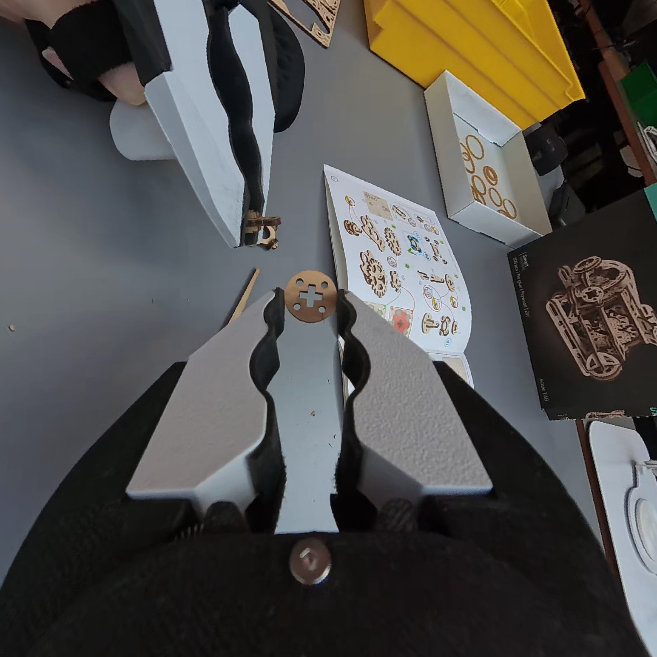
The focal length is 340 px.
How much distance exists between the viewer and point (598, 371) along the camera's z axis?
0.332 meters

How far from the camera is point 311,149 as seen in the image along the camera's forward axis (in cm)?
28.1

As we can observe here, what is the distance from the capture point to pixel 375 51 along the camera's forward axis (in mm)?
381

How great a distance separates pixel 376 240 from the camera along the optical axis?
0.275 m

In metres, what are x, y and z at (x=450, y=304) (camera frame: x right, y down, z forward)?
(0.106, -0.022, 0.302)

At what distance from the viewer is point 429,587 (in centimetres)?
4.9

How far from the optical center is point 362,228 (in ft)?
0.889

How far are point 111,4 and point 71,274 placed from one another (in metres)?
0.110

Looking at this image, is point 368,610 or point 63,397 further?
point 63,397

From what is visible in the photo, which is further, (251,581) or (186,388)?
(186,388)

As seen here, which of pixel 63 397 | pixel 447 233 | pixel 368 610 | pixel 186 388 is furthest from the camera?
pixel 447 233

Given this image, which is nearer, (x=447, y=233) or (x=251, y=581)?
(x=251, y=581)

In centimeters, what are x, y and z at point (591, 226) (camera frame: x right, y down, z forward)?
(26.6, -10.5, 35.6)

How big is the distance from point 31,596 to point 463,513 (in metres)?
0.068

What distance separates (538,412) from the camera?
14.34 inches

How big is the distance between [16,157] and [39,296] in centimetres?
7.2

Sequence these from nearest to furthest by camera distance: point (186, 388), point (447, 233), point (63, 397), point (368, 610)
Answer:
1. point (368, 610)
2. point (186, 388)
3. point (63, 397)
4. point (447, 233)

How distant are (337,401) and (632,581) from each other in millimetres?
393

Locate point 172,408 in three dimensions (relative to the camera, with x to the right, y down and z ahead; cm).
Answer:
(-3.7, 1.9, 7.9)

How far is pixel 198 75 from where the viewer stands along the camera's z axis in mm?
121

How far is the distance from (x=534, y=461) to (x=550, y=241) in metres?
0.398

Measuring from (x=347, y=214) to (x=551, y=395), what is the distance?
0.284 metres

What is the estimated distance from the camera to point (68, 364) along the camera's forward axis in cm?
15.0
